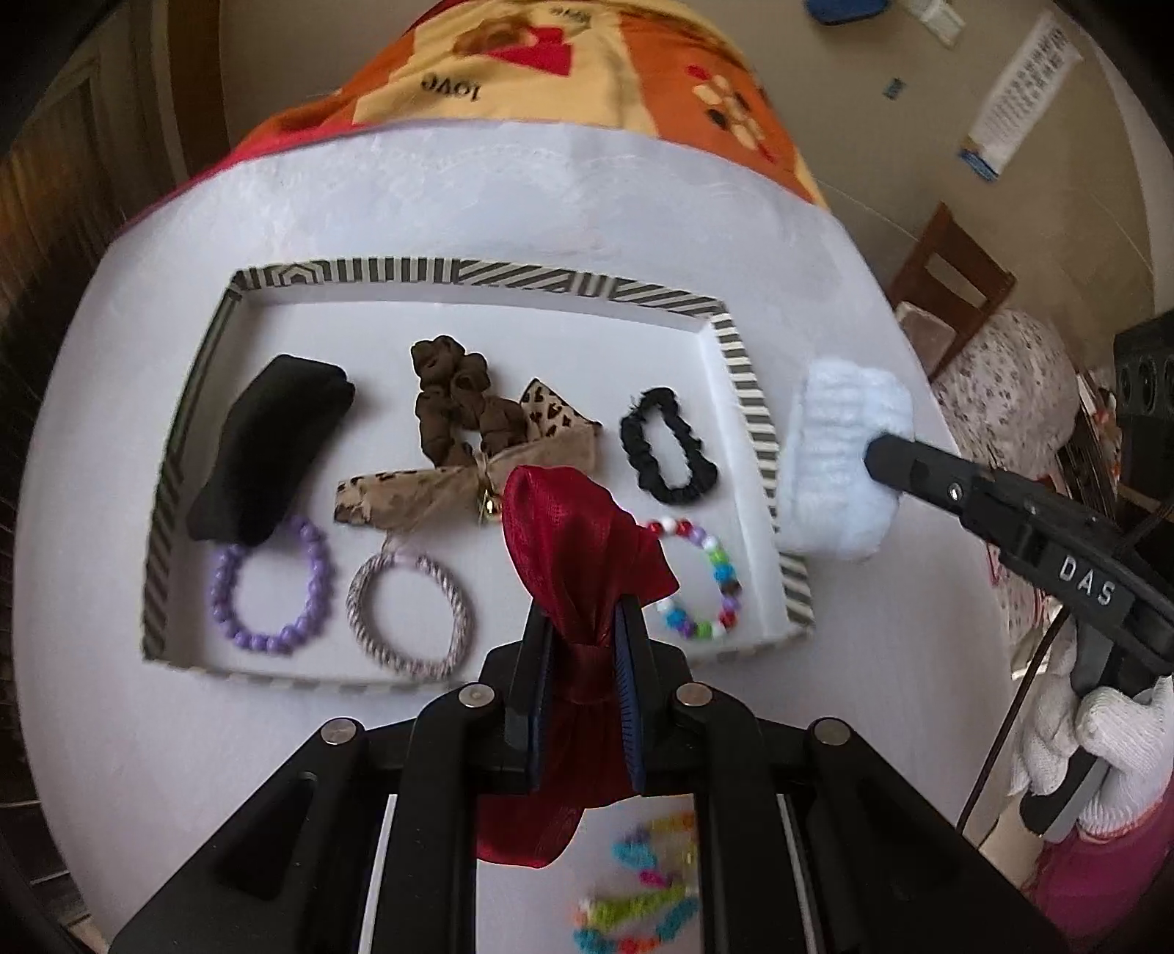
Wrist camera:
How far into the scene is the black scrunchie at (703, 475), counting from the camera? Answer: 25.0 cm.
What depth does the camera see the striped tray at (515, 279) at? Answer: I'd estimate 25.3 cm.
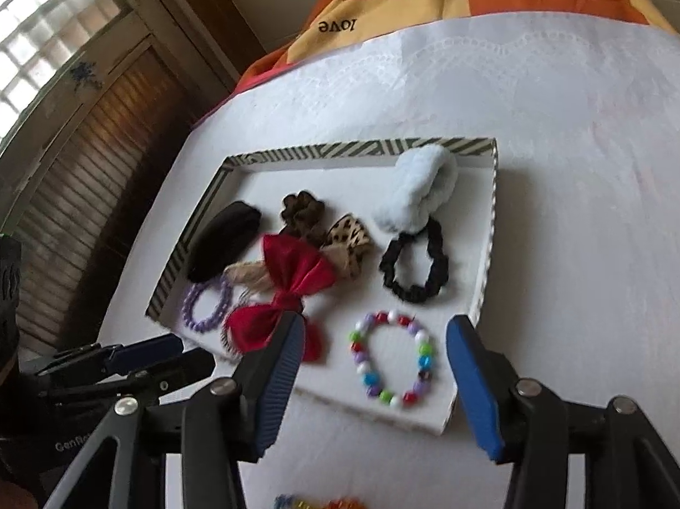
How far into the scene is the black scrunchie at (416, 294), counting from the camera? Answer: 23.9 cm.
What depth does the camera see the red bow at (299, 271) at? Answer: I'd estimate 26.0 cm.
